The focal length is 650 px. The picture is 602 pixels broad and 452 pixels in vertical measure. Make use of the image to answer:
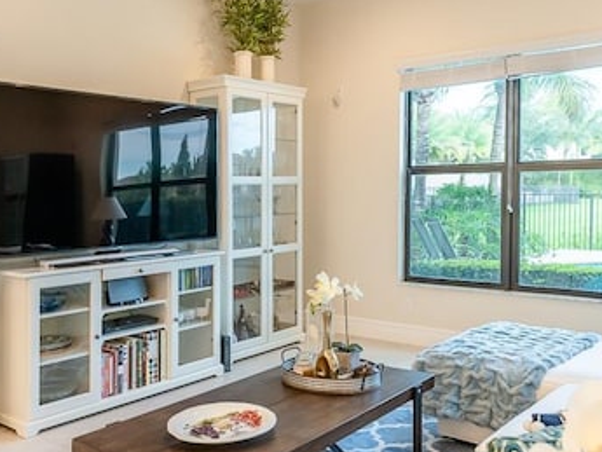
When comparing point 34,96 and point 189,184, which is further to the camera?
point 189,184

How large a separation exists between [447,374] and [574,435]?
2.64m

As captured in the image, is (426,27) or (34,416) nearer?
(34,416)

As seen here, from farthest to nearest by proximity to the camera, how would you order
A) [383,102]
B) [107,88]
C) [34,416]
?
[383,102] > [107,88] > [34,416]

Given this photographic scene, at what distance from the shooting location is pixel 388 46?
16.7ft

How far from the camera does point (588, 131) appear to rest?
4301mm

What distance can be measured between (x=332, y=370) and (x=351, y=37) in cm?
343

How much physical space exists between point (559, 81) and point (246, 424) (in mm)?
3398

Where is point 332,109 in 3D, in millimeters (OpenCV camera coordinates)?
(268, -989, 5466)

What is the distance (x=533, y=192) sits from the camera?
4.57m

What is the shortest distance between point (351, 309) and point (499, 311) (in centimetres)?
128

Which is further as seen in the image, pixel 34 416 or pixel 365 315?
pixel 365 315

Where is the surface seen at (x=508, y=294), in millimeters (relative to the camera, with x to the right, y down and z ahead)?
(1490, 485, 4651)

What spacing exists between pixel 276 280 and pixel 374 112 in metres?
1.55

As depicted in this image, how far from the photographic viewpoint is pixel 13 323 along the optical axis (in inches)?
134

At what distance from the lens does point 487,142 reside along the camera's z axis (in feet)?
15.7

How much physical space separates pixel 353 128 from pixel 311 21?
1027 millimetres

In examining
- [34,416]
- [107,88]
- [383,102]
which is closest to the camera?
[34,416]

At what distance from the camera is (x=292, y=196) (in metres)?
5.07

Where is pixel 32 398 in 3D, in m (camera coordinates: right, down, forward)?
(-1.34, 0.86, 3.36)

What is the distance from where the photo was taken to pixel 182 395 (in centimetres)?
398

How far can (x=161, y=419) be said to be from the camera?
2.31 meters

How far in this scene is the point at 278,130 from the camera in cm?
491
